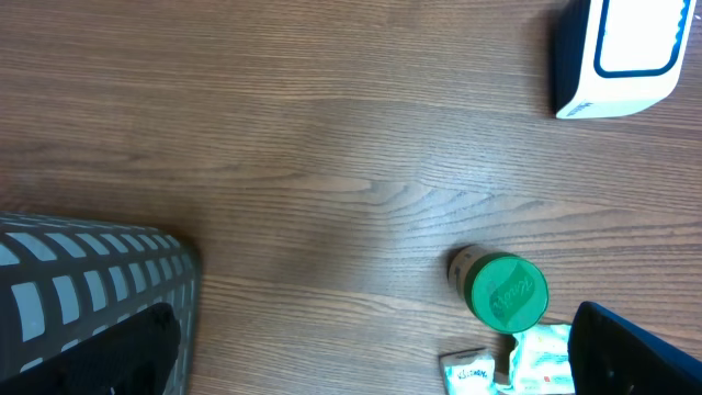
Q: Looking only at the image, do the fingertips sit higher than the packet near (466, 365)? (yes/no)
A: Yes
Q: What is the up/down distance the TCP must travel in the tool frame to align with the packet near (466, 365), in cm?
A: Down by 23.2 cm
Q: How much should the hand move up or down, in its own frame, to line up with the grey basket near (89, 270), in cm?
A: Down by 5.3 cm
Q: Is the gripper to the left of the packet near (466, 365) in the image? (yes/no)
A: Yes
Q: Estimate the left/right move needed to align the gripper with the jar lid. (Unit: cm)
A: Right by 13.1 cm
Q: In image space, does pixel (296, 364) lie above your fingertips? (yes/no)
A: No
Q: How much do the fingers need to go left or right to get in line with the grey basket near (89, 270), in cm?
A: Left by 14.9 cm
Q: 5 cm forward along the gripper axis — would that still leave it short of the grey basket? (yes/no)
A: Yes
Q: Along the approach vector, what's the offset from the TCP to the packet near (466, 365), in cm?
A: 17.3 cm
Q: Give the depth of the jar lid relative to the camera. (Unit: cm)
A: 29.7 cm
